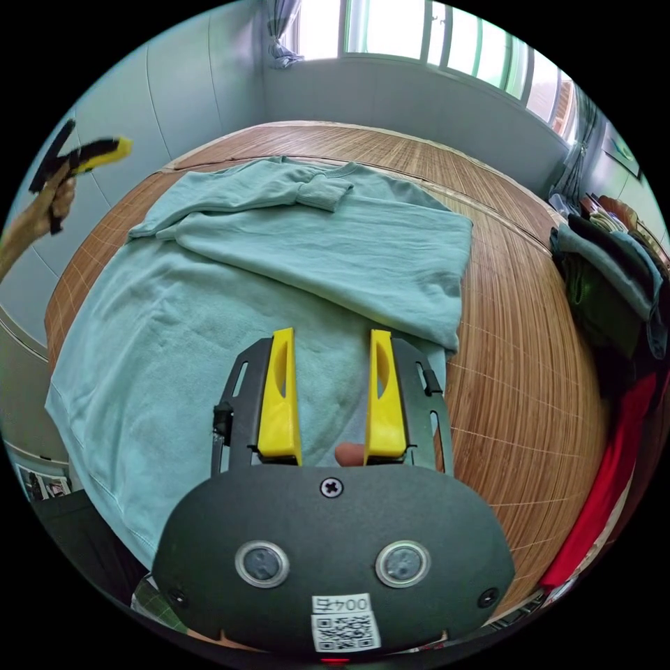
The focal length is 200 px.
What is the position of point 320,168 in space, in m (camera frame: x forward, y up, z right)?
(0.300, 0.345, -0.030)

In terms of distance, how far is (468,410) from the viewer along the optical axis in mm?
151

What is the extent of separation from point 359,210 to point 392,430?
0.282 metres

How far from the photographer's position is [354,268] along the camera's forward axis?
19.4 cm

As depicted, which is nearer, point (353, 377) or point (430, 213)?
point (353, 377)

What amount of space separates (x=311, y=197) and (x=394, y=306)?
0.652ft

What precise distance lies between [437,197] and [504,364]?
1.098 feet

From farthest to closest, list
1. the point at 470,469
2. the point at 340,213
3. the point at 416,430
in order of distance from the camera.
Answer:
the point at 340,213 → the point at 470,469 → the point at 416,430

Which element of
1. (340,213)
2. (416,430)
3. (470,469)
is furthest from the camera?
(340,213)

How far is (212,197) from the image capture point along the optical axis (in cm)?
23.6

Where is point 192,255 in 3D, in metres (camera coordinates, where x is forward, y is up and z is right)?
(0.197, 0.110, -0.184)

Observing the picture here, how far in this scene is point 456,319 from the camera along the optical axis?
0.160 meters

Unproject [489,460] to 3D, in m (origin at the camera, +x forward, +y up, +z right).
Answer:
(0.130, -0.115, 0.149)

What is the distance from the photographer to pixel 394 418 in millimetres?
69

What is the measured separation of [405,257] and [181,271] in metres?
0.272

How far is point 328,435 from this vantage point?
0.138 meters

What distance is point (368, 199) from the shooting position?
0.825 ft

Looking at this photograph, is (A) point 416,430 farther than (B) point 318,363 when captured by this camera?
No

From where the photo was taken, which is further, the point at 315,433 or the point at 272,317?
the point at 272,317

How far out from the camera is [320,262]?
0.196 metres

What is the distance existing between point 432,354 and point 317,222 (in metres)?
0.208

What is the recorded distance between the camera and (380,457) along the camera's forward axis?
0.200ft

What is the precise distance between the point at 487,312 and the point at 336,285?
0.613 feet
